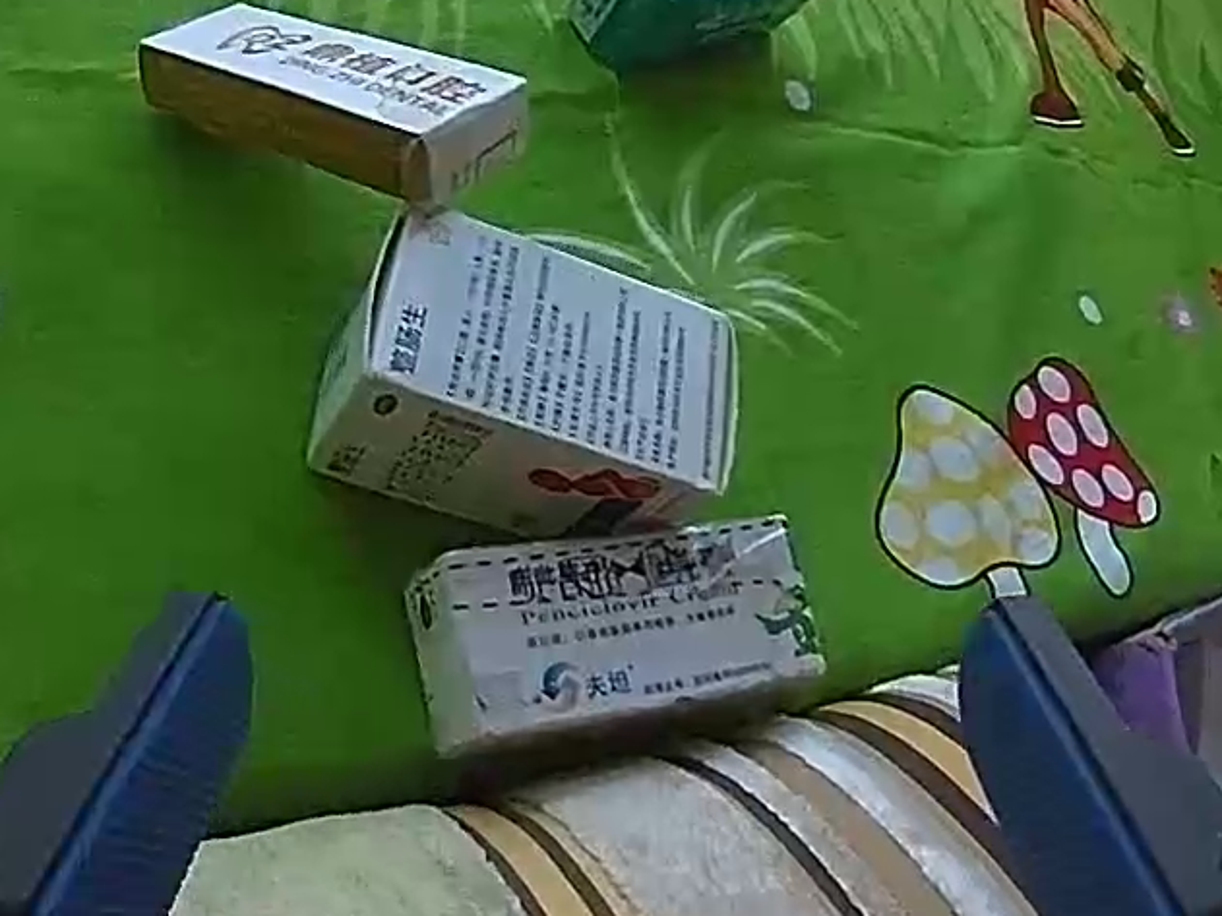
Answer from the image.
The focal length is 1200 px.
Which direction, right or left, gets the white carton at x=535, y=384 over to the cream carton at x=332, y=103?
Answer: Left
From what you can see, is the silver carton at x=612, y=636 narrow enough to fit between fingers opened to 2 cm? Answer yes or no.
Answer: No
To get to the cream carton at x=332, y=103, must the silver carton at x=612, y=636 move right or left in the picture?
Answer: Left
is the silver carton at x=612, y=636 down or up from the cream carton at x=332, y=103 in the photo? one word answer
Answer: Down
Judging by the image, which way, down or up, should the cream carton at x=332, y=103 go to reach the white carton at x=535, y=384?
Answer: Down
